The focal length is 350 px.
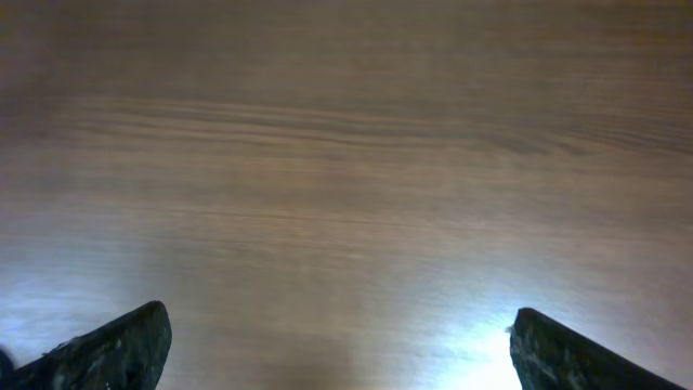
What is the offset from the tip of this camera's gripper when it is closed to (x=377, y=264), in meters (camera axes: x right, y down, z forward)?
(0.032, 0.031, 0.234)

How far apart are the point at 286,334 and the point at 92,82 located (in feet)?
1.014

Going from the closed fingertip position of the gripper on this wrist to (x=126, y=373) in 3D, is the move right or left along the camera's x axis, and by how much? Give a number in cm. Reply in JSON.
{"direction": "left", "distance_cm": 4.9}

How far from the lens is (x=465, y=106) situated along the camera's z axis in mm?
323

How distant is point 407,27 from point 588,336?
12.98 inches

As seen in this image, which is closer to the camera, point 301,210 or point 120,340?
point 120,340

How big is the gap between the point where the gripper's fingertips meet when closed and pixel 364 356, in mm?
265

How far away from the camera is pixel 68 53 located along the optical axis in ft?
1.121

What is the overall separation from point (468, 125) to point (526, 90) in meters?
0.062

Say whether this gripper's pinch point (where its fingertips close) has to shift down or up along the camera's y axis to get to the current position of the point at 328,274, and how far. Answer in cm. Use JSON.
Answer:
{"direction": "down", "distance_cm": 4.1}

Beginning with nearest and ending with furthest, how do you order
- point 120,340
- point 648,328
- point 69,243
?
point 120,340 → point 648,328 → point 69,243

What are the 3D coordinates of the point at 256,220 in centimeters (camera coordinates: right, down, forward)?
(-8.3, 2.5, 33.4)

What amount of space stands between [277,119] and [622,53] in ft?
1.049

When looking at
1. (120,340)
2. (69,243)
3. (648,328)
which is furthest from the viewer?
(69,243)

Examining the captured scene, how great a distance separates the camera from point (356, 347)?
33.1cm

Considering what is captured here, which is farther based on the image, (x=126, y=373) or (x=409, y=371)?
(x=409, y=371)

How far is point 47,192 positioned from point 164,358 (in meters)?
0.354

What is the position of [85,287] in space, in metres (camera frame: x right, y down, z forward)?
(-0.255, 0.092, 0.344)

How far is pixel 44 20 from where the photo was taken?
1.124ft

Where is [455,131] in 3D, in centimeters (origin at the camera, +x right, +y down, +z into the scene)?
(10.3, -5.7, 32.3)

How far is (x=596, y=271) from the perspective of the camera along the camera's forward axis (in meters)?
0.318

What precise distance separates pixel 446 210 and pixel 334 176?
10.9 cm

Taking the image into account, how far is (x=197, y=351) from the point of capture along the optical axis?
33.9 cm

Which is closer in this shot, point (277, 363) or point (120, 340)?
point (120, 340)

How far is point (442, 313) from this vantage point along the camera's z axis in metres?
0.326

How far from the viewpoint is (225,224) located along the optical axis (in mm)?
336

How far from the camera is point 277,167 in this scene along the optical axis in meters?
0.332
